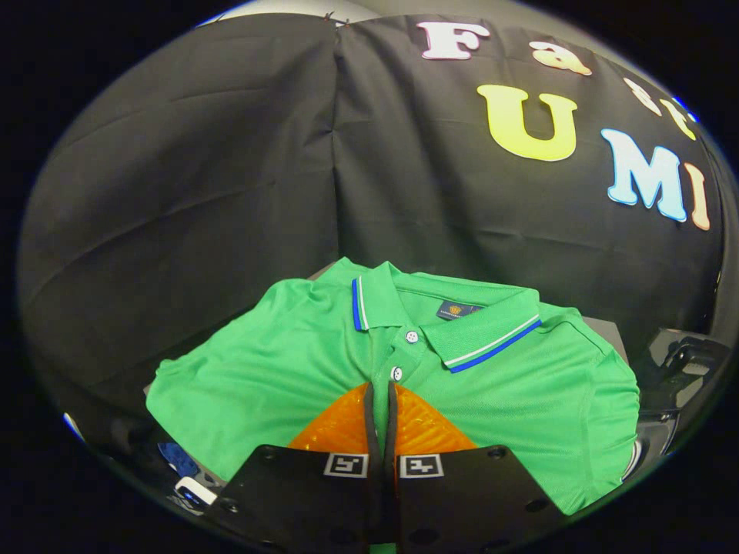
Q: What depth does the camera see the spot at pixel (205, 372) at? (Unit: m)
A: 0.163 metres
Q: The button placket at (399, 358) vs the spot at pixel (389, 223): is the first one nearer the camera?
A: Yes
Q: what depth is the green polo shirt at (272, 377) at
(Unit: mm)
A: 168 millimetres
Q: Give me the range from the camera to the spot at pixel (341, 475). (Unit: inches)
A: 2.0 inches
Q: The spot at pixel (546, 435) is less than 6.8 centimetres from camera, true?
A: No
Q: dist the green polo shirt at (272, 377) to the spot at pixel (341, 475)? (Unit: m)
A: 0.136 metres
